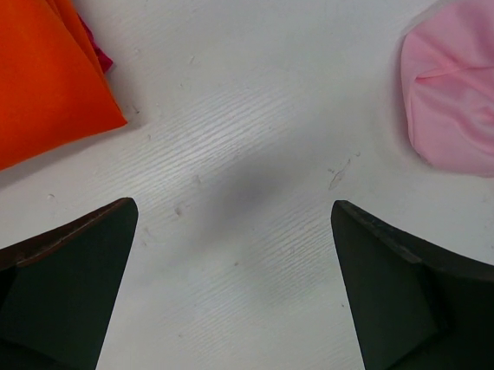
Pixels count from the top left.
The correct sideways move for the gripper to line up with the pink t-shirt seen at (466, 84) is to the right.
Looking at the orange t-shirt seen at (24, 67), you'd find the gripper off to the right in this shot.
